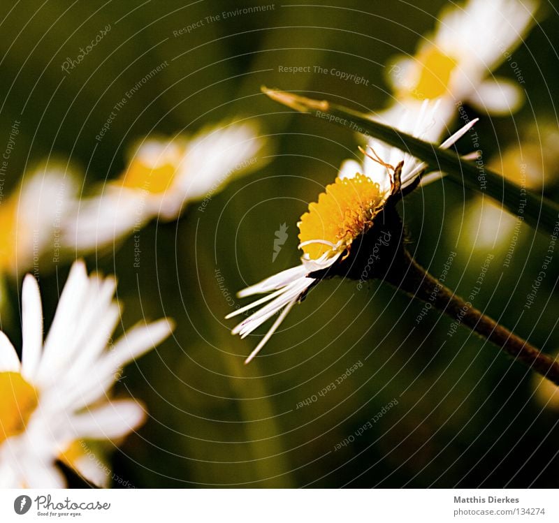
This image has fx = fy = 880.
How far away does the surface at (138, 60) sit from the point where this was shot? Reply in plain English.
The image puts the surface at (138, 60) at a depth of 7.8 cm.
Along the viewing direction, how far away is the white daisy petal at (31, 327)? Reply in plain English.
The camera is separated from the white daisy petal at (31, 327) by 6.9 cm.
Tell me how far into the scene the daisy flower at (337, 225) sits, measured from the camera. Reply in plain English.
The estimated depth of the daisy flower at (337, 225) from the camera is 5.9 cm.
distance from camera to the surface at (242, 68)? Reply in plain English.
The camera is separated from the surface at (242, 68) by 7.9 cm.
